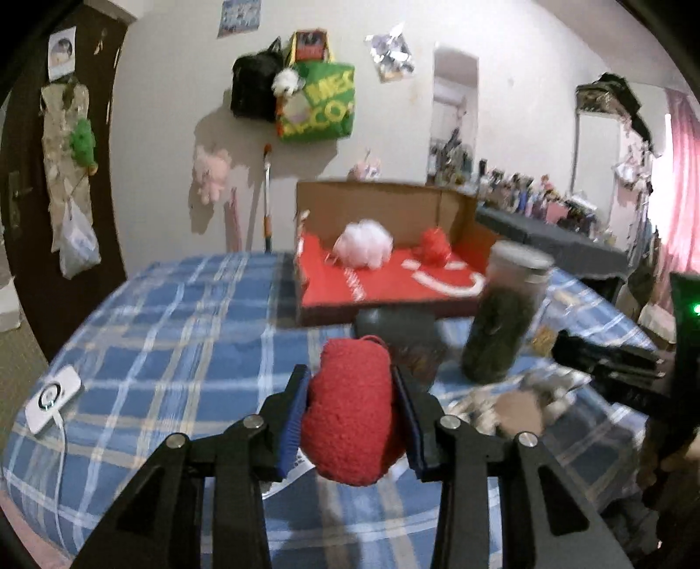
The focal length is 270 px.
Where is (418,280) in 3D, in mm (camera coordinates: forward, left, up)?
(408, -106, 36)

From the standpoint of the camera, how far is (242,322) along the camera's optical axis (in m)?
0.292

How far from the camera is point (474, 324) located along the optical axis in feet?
0.751

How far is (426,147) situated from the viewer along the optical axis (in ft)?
3.894

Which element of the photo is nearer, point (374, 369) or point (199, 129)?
point (374, 369)

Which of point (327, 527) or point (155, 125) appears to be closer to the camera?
point (327, 527)

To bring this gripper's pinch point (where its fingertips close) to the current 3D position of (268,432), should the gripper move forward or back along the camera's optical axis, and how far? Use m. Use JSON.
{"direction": "back", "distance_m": 0.059}

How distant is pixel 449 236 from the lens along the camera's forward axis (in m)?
0.538

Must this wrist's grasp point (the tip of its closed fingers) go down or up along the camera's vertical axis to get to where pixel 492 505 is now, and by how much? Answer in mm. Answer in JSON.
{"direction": "down", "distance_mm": 101}

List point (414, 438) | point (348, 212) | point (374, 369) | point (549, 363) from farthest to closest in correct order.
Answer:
1. point (348, 212)
2. point (549, 363)
3. point (374, 369)
4. point (414, 438)

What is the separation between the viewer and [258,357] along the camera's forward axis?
0.246 m

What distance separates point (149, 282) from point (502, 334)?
511 millimetres

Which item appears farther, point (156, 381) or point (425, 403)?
point (156, 381)

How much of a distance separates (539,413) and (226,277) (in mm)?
450

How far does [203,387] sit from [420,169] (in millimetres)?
1390

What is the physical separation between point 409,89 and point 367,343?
143.6 centimetres

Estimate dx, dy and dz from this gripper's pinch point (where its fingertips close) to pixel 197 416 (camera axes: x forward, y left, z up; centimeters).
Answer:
(4.7, 12.4, -5.6)

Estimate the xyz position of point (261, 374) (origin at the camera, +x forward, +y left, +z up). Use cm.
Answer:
(22.7, 8.0, -6.4)

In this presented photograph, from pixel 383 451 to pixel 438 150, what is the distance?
1490 millimetres

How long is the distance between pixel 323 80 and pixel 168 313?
1043mm

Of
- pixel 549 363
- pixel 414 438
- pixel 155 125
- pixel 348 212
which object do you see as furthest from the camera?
pixel 155 125

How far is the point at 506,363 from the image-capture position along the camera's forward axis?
0.706 feet

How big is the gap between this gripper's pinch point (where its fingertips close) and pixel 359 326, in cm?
6.5

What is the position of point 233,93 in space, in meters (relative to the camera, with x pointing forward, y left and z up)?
(0.790, 0.493, 0.889)

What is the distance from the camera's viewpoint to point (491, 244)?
0.447m

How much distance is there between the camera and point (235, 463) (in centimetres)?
5.5

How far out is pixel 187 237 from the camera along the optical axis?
3.915 ft
